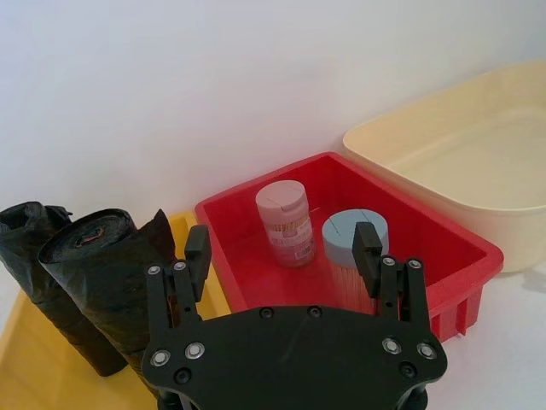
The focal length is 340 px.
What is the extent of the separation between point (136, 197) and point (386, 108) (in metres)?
0.371

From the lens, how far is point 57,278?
0.174 meters

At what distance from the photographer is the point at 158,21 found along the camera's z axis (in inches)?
12.50

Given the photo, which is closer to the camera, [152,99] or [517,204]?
[152,99]

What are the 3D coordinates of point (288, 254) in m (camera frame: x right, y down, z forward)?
(0.018, 0.052, 0.362)

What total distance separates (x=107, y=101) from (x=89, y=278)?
21.1 cm

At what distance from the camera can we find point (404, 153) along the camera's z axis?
522mm

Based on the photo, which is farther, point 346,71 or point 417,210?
point 346,71

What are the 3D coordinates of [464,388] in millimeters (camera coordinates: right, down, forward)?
(137, 130, 237)

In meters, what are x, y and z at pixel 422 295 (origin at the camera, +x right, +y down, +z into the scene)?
(0.063, 0.038, 0.140)

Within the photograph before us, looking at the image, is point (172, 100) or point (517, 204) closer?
point (172, 100)

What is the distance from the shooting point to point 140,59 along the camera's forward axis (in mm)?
320

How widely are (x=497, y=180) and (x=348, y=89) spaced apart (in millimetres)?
233

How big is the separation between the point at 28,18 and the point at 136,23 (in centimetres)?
8.4

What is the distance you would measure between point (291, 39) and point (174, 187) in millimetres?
219

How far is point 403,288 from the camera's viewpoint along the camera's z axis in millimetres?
145

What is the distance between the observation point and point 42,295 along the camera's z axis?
252 mm

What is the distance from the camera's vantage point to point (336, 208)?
0.448 m

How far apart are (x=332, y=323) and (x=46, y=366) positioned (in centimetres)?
32.0

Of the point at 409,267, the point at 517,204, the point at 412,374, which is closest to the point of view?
the point at 412,374

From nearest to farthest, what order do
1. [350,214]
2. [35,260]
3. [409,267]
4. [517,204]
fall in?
[409,267], [35,260], [350,214], [517,204]

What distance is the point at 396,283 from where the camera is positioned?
0.146m

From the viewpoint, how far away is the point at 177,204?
38.7 cm
